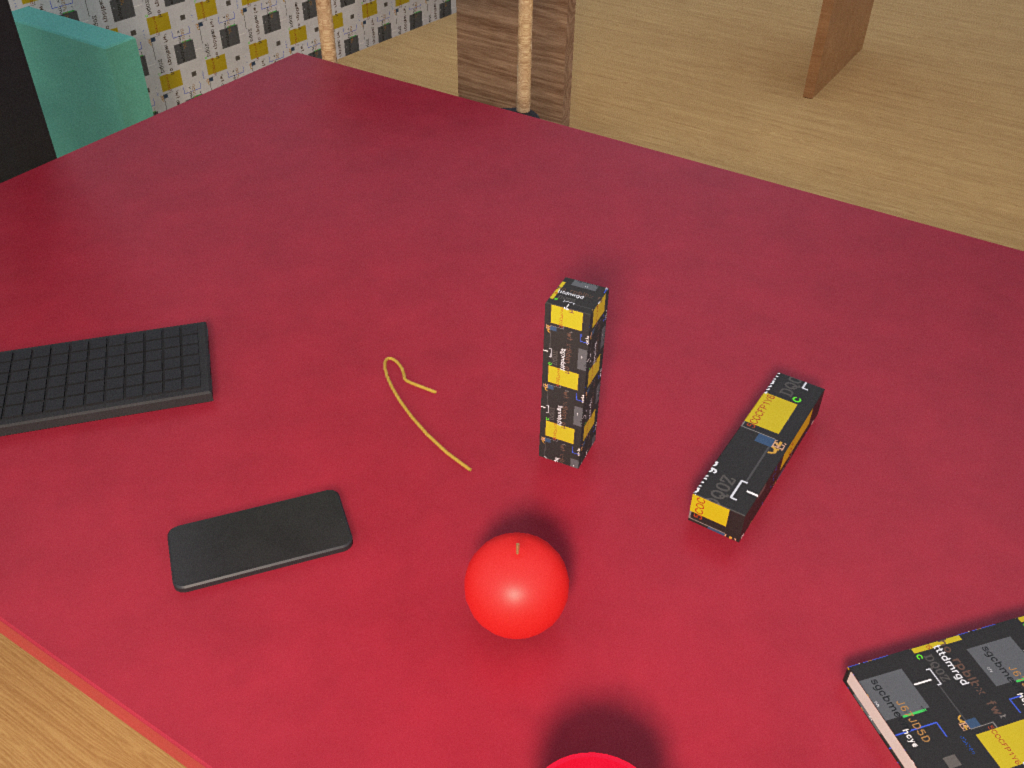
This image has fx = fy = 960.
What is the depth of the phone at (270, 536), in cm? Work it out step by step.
Actual size ≈ 15.1 cm
Edge pixels: (170, 561), (346, 518)
Size in the image = √((346 − 170)² + (561 − 518)²) = 181 px
Depth = focal length × actual size ÷ size in the image = 960 × 15.1 ÷ 181 = 80.1 cm
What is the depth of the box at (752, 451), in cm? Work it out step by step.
Actual size ≈ 5.5 cm
Edge pixels: (731, 439), (782, 470)
Size in the image = √((782 − 731)² + (470 − 439)²) = 60 px
Depth = focal length × actual size ÷ size in the image = 960 × 5.5 ÷ 60 = 88.0 cm
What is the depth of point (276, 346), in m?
1.062
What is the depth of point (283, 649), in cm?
75.6
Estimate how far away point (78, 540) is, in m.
0.841
